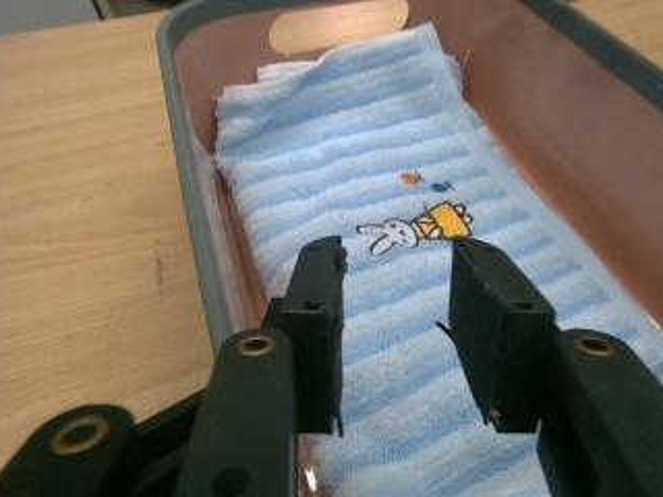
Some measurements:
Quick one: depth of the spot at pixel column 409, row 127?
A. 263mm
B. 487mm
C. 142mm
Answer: A
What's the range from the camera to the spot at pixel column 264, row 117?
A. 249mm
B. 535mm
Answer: A
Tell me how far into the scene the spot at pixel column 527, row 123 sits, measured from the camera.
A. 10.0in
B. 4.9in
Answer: A
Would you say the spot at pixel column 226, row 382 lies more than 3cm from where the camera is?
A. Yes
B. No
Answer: A
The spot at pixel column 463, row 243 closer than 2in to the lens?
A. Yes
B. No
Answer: B
